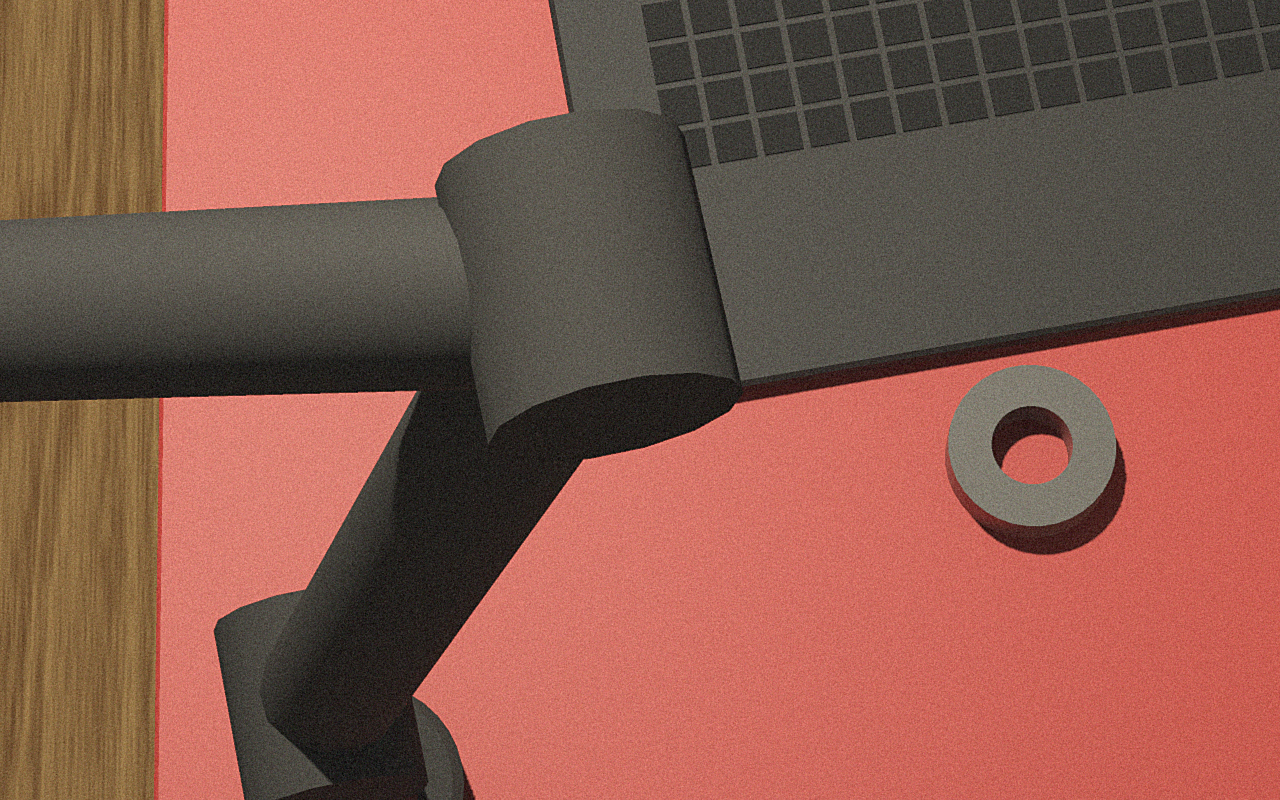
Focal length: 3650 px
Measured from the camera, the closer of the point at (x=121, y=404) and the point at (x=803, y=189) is the point at (x=803, y=189).
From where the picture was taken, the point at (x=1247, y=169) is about 1.47 meters away.
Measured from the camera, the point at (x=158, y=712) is 1.43 meters away.
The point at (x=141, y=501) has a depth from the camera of 2.34 meters.
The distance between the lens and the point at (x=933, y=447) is 1.45 meters.
